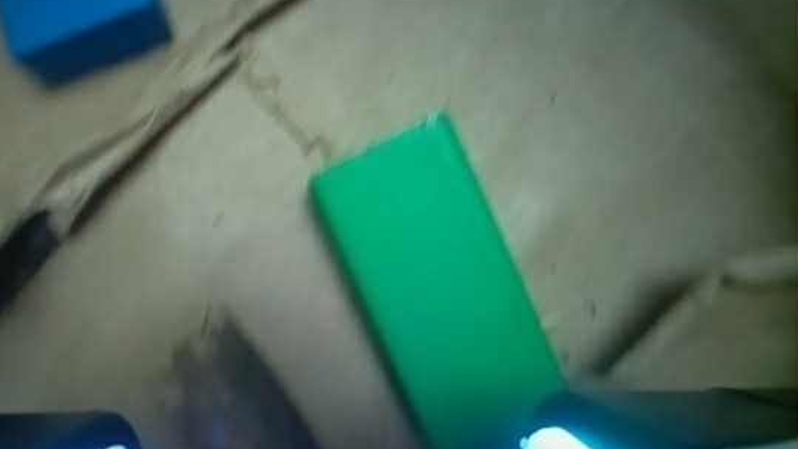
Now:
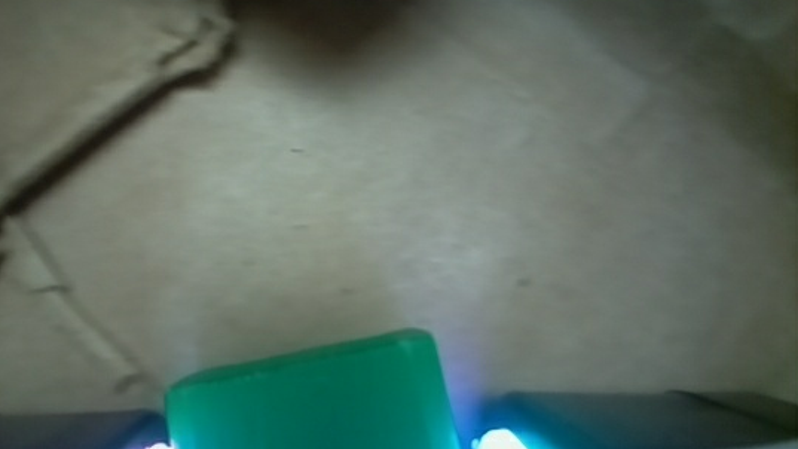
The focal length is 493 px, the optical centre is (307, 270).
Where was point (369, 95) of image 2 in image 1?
out of view
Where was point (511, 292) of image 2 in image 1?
[547, 104]
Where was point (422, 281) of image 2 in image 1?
[495, 94]
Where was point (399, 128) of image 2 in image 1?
[487, 0]
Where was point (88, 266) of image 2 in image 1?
[292, 72]
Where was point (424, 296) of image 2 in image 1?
[496, 103]
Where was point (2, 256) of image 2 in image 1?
[236, 62]
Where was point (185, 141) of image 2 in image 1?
out of view
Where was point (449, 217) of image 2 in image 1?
[513, 57]
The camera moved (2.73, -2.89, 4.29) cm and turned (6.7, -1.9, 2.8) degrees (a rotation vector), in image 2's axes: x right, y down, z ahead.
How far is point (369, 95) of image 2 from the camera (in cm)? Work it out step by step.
In image 1: out of view, so can't triangulate
Estimated depth ≈ 6.4 cm
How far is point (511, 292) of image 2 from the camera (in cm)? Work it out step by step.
In image 1: (547, 104)
Lens distortion: small
Without the rotation = (547, 104) rotated by (-6.7, 1.9, -2.8) degrees = (552, 152)
Parallax in y = 152 - 292 = -140 px
Pixels from centre = 152 - 270 = -118 px
Depth = (focal length · move down - pixels from centre · move ahead) / parallax = (493 · (-2.89) - (-118) · 4.29) / (-140) = (-1424.77 - (-506.22)) / (-140) = -918.55 / (-140) = 6.6 cm
